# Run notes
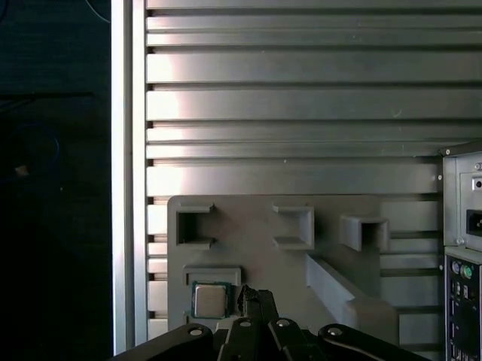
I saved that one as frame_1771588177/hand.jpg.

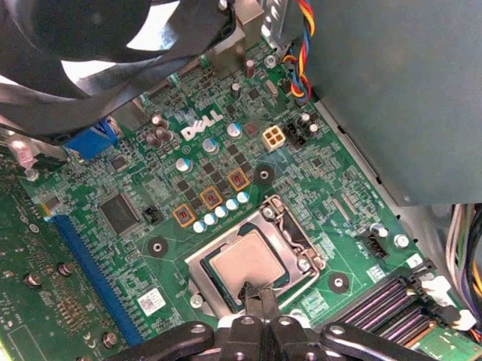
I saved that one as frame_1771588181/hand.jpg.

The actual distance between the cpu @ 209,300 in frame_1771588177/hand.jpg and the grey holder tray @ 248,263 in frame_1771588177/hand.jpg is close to 2.1 inches.
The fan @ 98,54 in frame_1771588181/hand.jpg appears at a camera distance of 3.8 inches.
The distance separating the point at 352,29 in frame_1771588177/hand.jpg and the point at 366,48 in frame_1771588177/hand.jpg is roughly 1.0 inches.
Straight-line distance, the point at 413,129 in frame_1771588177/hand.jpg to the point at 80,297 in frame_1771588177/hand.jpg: 50.5 inches.
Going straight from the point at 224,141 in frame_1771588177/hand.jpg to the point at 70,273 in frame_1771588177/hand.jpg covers 45.2 inches.
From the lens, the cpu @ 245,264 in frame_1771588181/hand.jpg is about 6.6 inches away.
